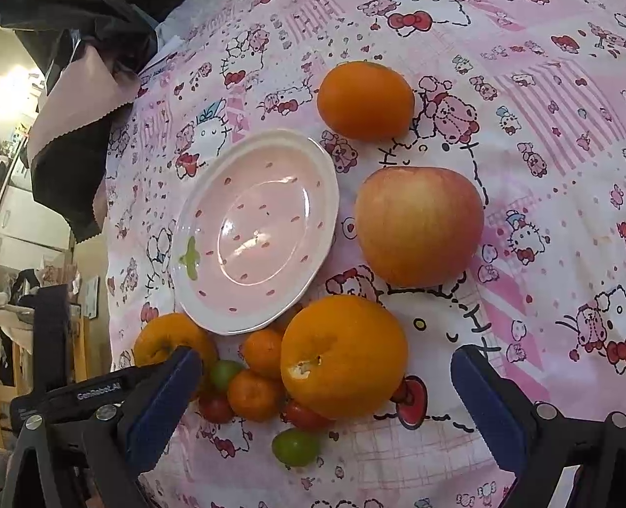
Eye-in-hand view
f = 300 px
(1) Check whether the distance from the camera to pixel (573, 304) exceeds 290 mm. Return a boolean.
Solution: false
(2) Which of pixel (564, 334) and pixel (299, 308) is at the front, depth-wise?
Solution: pixel (564, 334)
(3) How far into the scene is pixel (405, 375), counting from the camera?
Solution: 188 mm
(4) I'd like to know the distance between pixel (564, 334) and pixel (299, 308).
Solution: 201 mm
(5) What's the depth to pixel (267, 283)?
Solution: 268 mm
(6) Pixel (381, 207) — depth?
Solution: 160 mm
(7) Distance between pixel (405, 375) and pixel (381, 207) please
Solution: 115 mm
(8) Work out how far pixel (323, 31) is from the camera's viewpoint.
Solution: 322 mm
